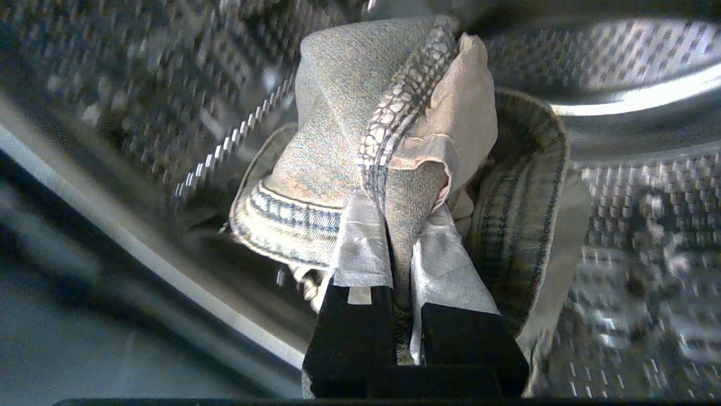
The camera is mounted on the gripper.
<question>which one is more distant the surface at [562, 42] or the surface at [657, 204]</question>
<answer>surface at [562, 42]</answer>
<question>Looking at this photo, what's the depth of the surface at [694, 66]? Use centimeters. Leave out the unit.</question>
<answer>39.2</answer>
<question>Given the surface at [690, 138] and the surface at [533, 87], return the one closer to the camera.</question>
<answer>surface at [690, 138]</answer>
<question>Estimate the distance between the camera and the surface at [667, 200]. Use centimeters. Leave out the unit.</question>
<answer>35.2</answer>
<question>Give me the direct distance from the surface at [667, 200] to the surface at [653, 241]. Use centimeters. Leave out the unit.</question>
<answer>5.6</answer>
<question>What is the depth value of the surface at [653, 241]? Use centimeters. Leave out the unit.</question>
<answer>32.8</answer>
